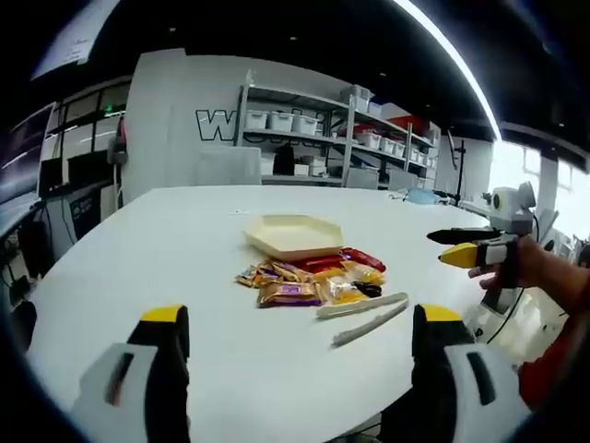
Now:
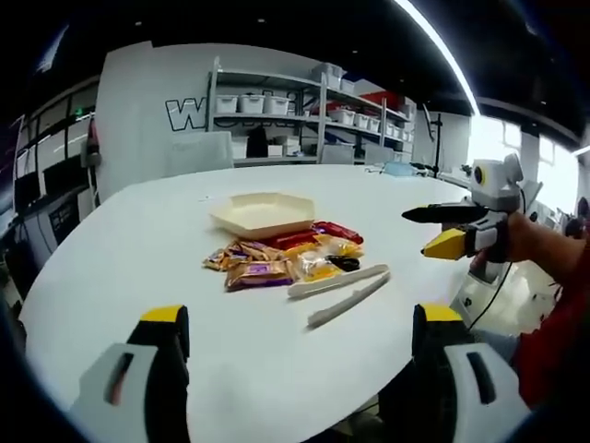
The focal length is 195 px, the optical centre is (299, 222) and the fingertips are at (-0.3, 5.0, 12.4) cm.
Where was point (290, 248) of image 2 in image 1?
[319, 272]
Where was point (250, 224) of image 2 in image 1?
[282, 246]
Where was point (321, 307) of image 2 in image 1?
[345, 328]
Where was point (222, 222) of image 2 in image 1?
[254, 241]
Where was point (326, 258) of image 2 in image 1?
[352, 284]
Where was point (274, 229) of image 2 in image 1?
[305, 253]
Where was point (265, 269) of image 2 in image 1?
[297, 290]
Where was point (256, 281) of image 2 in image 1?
[287, 301]
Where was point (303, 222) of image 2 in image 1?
[332, 248]
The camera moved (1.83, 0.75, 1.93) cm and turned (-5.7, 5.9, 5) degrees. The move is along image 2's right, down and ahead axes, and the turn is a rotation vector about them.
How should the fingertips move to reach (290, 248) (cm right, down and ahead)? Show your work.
In image 1: (319, 272)
Lens distortion: small
With the camera's turn undone = (319, 272) rotated by (5.7, -5.9, -5) degrees = (302, 251)
Shift in x = 302 - 290 = 12 px
Pixels from centre = 302 - 299 = 3 px
Depth = (focal length * move right - pixels from centre * move ahead) / shift = (195 * 1.83 - 3 * 1.93) / 12 = (356.85 - 5.79) / 12 = 351.06 / 12 = 29.3 cm
Right of the camera = (x - centre x) * depth / focal length = (290 - 299) * 29.3 / 195 = -1.4 cm
Down from the camera = (y - centre y) * depth / focal length = (248 - 222) * 29.3 / 195 = 3.9 cm
From the fingertips = (right, down, depth) - fingertips = (-1.4, 3.9, 29.3) - (-0.3, 5.0, 12.4) = (-1.1, -1.1, 16.9) cm
Between the fingers? no
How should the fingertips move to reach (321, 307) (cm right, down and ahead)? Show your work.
In image 1: (345, 328)
Lens distortion: too large to triangulate
Depth by eye ~ 19.5 cm
Right of the camera ~ 2.4 cm
Down from the camera ~ 9.1 cm
From the fingertips = (right, down, depth) - fingertips = (2.4, 9.1, 19.5) - (-0.3, 5.0, 12.4) = (2.7, 4.1, 7.1) cm
Between the fingers? no
